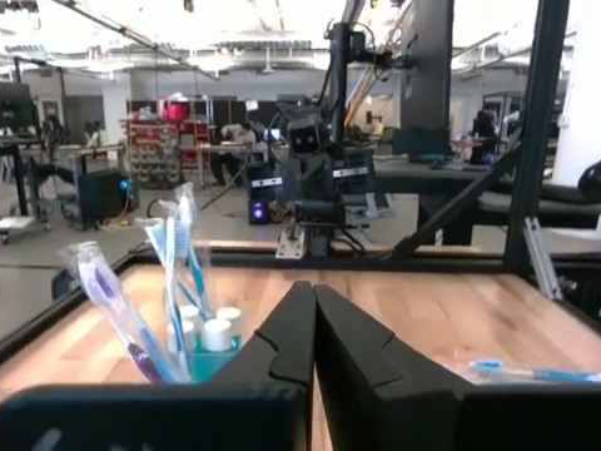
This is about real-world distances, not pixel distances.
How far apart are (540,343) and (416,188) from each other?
63.8cm

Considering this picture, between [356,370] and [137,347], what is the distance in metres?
0.266

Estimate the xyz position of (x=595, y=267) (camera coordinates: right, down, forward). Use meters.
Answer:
(0.540, 0.077, 0.772)

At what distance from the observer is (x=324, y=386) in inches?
3.47

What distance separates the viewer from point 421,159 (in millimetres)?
1340

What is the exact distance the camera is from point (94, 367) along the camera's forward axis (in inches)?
17.77

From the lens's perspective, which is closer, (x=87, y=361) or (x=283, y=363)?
(x=283, y=363)

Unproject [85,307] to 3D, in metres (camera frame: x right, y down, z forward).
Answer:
(-0.327, 0.125, 0.594)

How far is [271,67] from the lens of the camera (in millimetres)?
4968

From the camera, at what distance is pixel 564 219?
3.484ft

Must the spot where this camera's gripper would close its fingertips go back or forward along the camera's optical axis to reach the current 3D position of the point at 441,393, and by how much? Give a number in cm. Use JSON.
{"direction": "back", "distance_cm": 6.8}

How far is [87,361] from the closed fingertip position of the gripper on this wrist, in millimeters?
461

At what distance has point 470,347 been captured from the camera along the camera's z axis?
1.723 ft

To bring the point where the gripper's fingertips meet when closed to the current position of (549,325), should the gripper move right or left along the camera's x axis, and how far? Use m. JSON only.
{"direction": "right", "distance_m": 0.344}

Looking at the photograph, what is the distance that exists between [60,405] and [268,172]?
603 millimetres

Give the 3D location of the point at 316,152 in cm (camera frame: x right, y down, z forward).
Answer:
(2.2, -10.9, 61.0)

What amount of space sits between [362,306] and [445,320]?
0.120 m

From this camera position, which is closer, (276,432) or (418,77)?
(276,432)

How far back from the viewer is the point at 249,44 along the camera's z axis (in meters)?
4.885

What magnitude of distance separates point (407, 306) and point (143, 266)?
506mm

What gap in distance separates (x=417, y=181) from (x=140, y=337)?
951mm

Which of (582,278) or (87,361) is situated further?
(582,278)

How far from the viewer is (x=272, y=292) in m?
0.683

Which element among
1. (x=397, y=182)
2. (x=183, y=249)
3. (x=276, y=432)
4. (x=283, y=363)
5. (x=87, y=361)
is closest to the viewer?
(x=276, y=432)

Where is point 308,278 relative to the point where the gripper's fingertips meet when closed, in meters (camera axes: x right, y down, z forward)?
(0.011, 0.077, 0.631)

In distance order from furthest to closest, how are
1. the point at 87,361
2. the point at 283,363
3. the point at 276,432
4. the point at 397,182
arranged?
the point at 397,182, the point at 87,361, the point at 283,363, the point at 276,432

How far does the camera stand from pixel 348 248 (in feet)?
2.737
